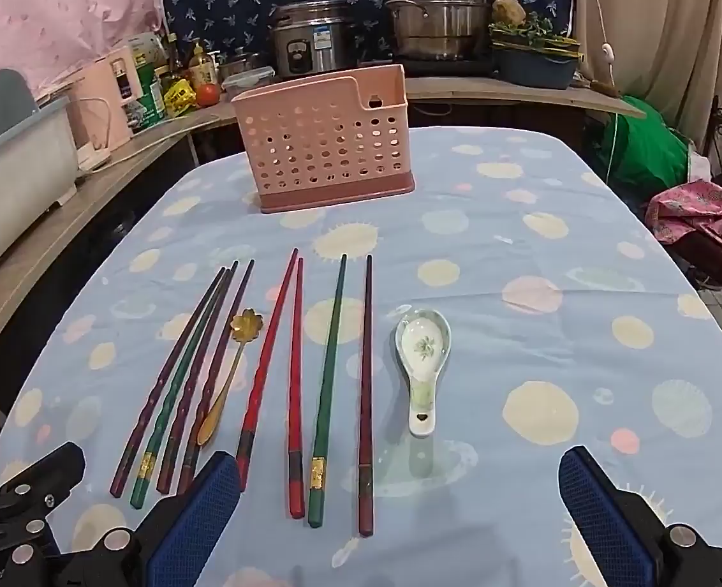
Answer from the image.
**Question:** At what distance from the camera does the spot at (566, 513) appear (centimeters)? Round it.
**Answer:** about 16 centimeters

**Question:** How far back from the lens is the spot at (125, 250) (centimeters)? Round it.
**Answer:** about 47 centimeters

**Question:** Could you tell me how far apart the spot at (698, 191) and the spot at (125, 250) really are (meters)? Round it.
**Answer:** about 1.33 meters

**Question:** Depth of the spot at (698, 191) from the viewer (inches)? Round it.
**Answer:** about 31 inches

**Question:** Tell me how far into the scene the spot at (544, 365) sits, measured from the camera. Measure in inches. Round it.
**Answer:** about 9 inches

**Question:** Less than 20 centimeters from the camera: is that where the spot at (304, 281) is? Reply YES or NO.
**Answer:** NO

